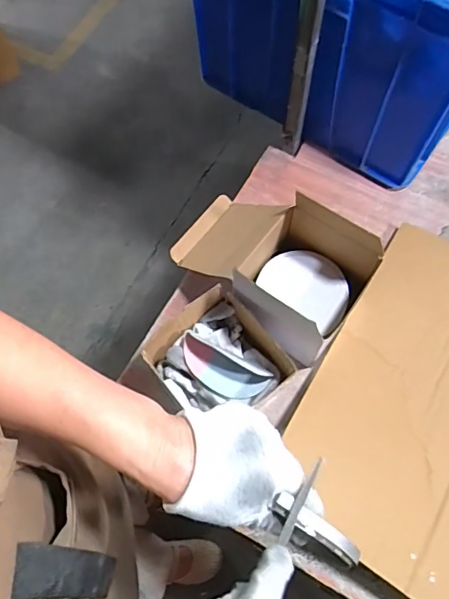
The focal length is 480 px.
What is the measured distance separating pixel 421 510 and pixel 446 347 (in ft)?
0.70

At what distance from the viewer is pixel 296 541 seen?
13.51 inches

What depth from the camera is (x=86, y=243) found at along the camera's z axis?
158.0cm

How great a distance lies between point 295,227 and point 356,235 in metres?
0.09

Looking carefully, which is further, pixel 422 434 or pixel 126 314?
pixel 126 314

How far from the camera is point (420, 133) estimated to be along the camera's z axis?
0.68 m

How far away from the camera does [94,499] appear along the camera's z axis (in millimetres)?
437

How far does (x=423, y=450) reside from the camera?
588mm

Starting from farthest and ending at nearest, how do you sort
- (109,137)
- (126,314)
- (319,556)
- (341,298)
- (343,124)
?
(109,137) > (126,314) > (343,124) > (341,298) > (319,556)

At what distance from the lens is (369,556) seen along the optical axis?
523 millimetres

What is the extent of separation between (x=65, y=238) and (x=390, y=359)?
48.60 inches

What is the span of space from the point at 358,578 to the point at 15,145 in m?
1.73

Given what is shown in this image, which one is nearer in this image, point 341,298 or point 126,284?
point 341,298

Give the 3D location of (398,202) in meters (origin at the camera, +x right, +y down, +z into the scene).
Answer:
(0.278, -0.155, 0.765)

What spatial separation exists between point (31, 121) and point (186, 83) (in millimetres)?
610

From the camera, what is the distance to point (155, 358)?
607 mm

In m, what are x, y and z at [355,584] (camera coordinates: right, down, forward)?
(0.154, 0.336, 0.563)

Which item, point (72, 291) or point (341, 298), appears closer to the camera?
point (341, 298)

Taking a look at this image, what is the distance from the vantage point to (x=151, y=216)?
163.1cm

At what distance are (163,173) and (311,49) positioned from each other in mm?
1152

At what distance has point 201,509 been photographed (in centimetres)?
30.8

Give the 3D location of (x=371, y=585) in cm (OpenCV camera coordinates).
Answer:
(17.2, 33.4, 55.7)

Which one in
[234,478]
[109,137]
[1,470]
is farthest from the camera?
[109,137]
